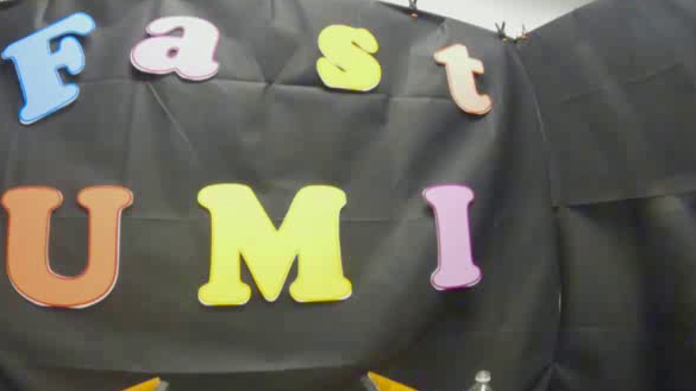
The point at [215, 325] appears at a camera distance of 716 mm.
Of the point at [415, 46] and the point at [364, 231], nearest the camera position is the point at [364, 231].
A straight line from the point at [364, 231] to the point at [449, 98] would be 563 mm long.
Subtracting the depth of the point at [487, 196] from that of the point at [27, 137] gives -413 mm.
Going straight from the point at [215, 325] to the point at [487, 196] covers 809 mm.
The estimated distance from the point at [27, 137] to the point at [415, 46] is 1137 mm.
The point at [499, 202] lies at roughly 1076 mm from the camera.
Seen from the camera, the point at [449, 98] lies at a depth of 1119 mm.
